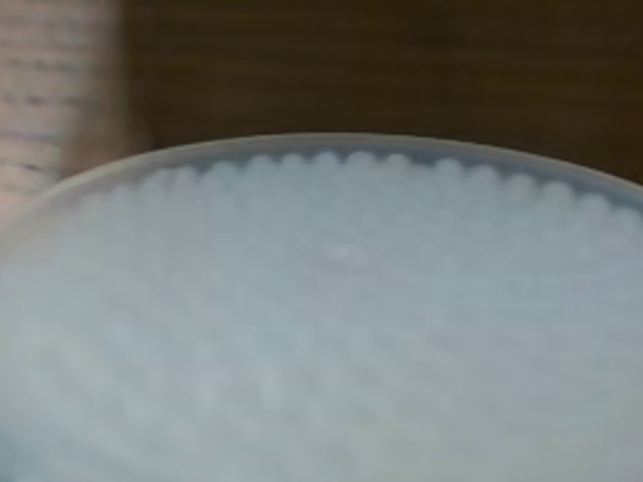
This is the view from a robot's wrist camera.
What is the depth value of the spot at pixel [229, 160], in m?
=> 0.108 metres
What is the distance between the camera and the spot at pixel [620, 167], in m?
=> 0.108 metres
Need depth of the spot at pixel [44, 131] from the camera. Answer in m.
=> 0.115 metres
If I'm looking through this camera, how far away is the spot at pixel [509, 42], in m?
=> 0.103 metres
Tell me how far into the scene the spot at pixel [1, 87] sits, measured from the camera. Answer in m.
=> 0.113 metres
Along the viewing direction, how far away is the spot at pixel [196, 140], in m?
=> 0.113 metres
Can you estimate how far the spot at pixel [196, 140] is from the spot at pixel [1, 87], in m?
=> 0.031 metres
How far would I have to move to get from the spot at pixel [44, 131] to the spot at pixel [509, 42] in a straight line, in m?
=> 0.068 metres
